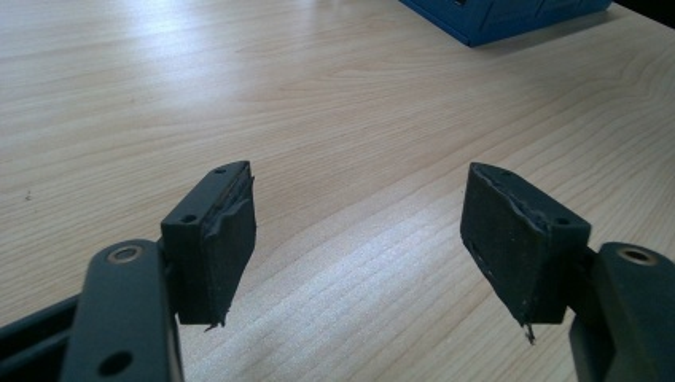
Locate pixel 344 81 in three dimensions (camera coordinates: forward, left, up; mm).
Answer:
(253, -5, 80)

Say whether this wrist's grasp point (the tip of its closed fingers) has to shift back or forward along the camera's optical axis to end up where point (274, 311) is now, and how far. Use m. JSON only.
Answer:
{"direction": "forward", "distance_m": 0.036}

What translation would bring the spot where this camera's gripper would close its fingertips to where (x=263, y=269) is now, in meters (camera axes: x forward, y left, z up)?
(0.047, 0.038, -0.040)

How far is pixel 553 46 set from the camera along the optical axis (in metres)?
0.33

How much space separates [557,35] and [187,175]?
0.38 meters

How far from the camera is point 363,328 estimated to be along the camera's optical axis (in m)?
0.14

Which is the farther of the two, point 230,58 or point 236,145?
point 230,58

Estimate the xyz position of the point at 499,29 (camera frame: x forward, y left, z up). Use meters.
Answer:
(0.315, -0.148, 0.149)

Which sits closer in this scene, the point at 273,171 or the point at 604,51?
the point at 273,171

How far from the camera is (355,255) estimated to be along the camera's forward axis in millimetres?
165

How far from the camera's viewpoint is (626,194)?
0.21m

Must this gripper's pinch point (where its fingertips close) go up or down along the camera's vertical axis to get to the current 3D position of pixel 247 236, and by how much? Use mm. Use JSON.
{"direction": "down", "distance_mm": 18}

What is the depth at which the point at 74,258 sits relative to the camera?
0.15 meters

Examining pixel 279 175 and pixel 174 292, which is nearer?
pixel 174 292

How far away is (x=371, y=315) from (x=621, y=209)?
0.565 ft

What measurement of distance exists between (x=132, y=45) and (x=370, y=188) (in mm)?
206

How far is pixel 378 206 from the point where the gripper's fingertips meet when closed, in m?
0.08

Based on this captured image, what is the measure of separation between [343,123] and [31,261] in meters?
0.17

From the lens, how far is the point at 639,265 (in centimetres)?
6.3

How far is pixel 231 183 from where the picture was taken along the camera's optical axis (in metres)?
0.09

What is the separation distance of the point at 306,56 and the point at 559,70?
0.737 feet

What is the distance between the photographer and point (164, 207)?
0.554ft

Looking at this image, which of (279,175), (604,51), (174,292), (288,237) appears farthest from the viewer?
(604,51)

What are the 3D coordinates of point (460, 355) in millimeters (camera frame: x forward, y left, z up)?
(142, -51, -68)

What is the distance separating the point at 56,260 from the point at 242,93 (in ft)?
0.46

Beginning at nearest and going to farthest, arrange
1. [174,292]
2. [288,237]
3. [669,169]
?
[174,292], [288,237], [669,169]

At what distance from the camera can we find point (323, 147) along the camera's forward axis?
8.20 inches
